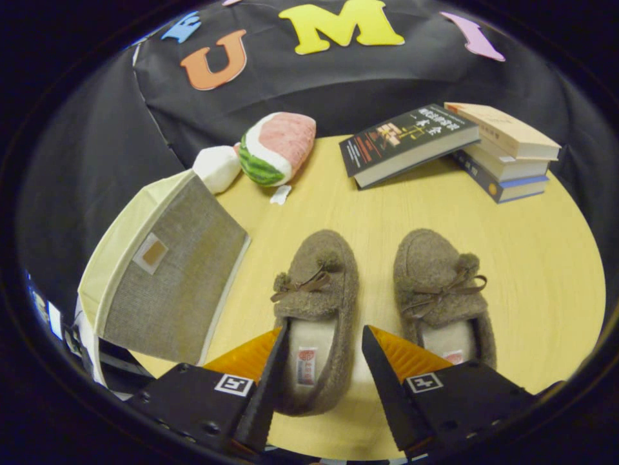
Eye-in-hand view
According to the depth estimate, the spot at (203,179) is 452 millimetres from the camera.
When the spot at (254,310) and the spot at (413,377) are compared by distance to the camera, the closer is the spot at (413,377).
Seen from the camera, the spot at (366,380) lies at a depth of 152 millimetres.
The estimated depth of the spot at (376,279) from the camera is 234 millimetres.
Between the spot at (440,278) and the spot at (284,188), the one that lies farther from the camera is the spot at (284,188).
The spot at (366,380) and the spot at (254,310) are 178 millimetres apart.
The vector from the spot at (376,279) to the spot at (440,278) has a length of 102 millimetres.
